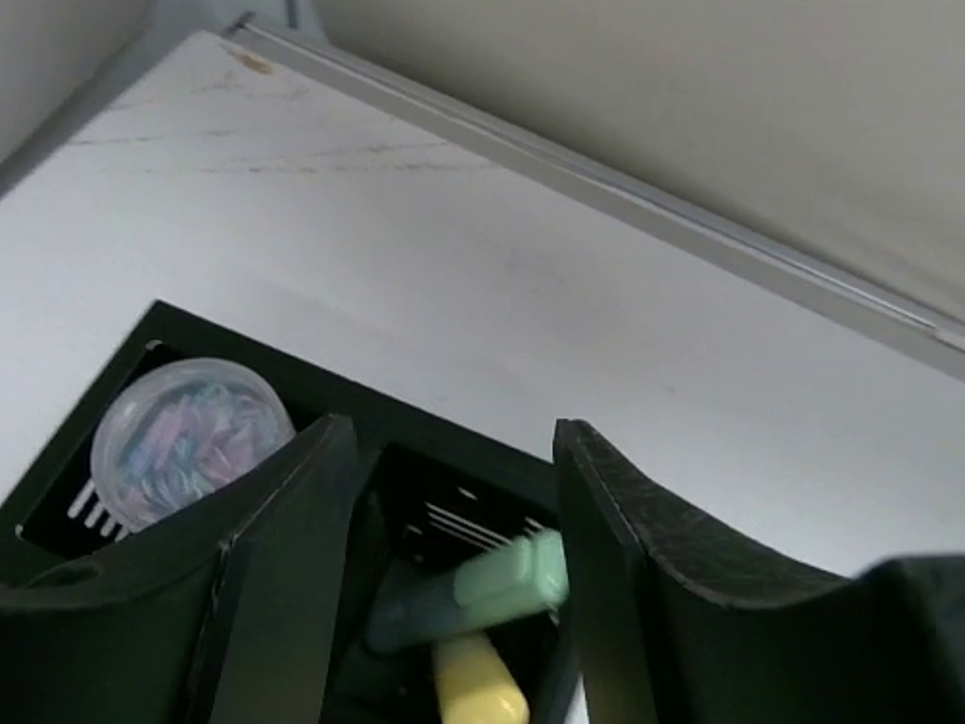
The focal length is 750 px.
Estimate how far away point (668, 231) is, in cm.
46.2
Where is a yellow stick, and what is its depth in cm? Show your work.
Position in the image: (480, 696)
Edges: (440, 719), (523, 697)
Size in pixels = √((523 − 440)² + (719 − 697)²) = 86 px
Real size ≈ 2.4 cm
Distance = focal length × real size / size in pixels = 750 × 2.4 / 86 = 20.9 cm
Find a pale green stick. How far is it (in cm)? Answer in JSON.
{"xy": [492, 579], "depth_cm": 24.3}
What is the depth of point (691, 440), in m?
0.391
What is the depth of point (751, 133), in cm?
42.2
